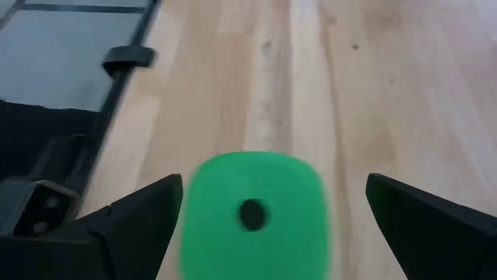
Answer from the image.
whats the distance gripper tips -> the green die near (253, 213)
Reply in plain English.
The separation between the fingertips and the green die near (253, 213) measures 0.7 inches.

